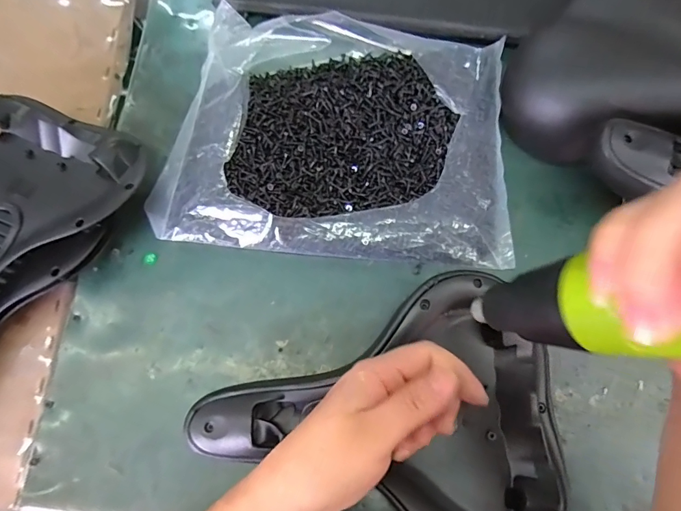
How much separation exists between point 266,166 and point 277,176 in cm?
1.3

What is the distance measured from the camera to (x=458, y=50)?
0.406m

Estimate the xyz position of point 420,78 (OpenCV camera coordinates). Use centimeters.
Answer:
(7.5, -16.3, 39.3)

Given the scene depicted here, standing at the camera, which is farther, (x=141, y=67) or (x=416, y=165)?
(x=141, y=67)

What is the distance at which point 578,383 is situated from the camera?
0.332m

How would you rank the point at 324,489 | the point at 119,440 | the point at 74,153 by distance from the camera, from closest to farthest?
the point at 324,489, the point at 119,440, the point at 74,153

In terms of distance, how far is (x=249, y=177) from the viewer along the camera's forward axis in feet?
1.213

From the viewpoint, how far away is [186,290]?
1.200 feet

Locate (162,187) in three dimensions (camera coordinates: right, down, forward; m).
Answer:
(-0.158, -0.060, 0.383)

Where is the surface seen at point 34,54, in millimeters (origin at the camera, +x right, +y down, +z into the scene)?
(-298, -195, 433)

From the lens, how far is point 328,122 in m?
0.388

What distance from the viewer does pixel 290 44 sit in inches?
16.64

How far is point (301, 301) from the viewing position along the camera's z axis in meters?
0.355

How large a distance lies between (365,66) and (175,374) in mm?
327

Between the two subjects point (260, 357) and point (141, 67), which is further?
point (141, 67)

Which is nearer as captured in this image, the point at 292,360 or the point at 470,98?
the point at 292,360

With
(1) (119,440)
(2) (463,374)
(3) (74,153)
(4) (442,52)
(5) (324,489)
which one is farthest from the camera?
(4) (442,52)

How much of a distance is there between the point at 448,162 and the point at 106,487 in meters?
0.377

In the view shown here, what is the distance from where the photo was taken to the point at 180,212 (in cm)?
37.0

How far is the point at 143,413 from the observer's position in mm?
334

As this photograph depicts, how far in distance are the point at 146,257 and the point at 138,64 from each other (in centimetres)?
20.0

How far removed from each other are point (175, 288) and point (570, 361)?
340mm

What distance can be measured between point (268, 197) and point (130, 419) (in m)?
0.209
